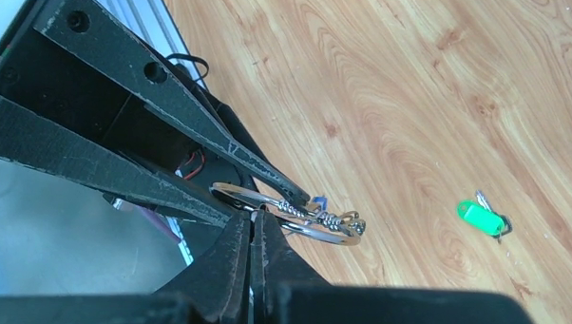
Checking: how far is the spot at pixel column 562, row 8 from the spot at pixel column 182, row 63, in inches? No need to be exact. approximately 18 inches
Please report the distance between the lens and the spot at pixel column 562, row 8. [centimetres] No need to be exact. approximately 47 centimetres
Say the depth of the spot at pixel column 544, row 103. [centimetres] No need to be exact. approximately 46 centimetres
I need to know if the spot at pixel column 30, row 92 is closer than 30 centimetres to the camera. yes
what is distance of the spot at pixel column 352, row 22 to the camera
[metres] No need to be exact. approximately 0.52 metres
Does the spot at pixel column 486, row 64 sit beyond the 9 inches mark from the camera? yes
